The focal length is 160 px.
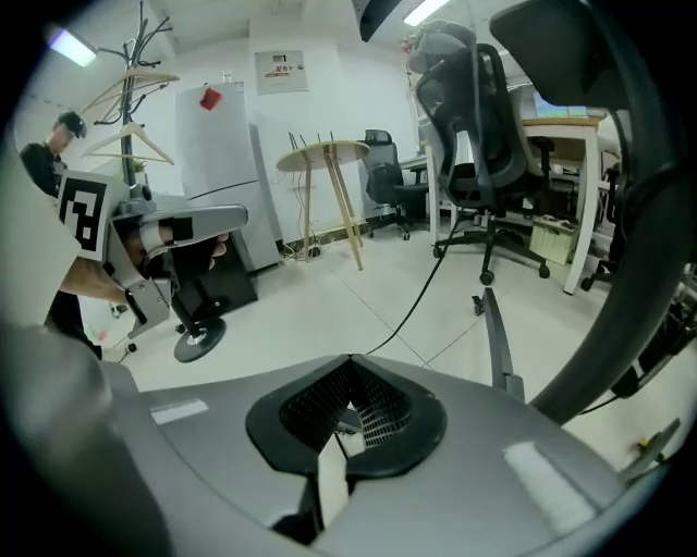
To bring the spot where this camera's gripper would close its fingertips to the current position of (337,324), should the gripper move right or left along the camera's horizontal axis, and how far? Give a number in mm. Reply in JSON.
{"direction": "left", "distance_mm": 39}

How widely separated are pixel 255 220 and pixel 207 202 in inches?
13.91

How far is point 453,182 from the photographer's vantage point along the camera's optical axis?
0.647 meters

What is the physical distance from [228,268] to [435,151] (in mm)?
1290

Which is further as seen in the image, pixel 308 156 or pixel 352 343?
pixel 308 156

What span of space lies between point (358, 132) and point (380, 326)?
6.294 feet

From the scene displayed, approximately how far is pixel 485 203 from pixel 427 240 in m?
0.738

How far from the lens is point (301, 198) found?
4.695 feet

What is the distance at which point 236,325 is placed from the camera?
0.655m

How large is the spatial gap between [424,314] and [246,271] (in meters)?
0.870

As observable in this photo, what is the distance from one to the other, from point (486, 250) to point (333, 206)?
4.453 ft

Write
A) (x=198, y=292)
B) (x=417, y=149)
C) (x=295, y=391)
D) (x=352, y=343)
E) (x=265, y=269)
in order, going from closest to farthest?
(x=295, y=391) < (x=352, y=343) < (x=198, y=292) < (x=265, y=269) < (x=417, y=149)

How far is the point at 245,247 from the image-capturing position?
1.006 m

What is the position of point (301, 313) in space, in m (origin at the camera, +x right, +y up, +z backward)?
(-0.208, -0.169, -0.679)

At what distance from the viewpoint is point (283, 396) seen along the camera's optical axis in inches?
1.93

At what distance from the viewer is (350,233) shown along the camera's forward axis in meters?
0.933

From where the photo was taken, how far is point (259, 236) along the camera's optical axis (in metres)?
1.107

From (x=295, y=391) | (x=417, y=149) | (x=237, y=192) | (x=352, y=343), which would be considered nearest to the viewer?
(x=295, y=391)

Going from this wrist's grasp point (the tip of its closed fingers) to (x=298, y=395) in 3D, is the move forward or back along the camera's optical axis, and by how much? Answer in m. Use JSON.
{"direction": "back", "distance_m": 0.053}

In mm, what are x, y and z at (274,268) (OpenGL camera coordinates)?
(-612, 54, -1278)

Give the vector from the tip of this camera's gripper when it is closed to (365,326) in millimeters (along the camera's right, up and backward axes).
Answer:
(62, -129, -446)

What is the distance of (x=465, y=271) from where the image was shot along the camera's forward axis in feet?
2.493

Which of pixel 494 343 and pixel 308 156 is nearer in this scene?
pixel 494 343

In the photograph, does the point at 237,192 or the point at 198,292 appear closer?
the point at 198,292

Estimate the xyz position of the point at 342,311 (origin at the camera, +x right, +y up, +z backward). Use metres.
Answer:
(-0.028, -0.150, -0.650)

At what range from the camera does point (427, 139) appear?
2.465 ft

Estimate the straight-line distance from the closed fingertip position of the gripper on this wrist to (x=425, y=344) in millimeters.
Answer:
433
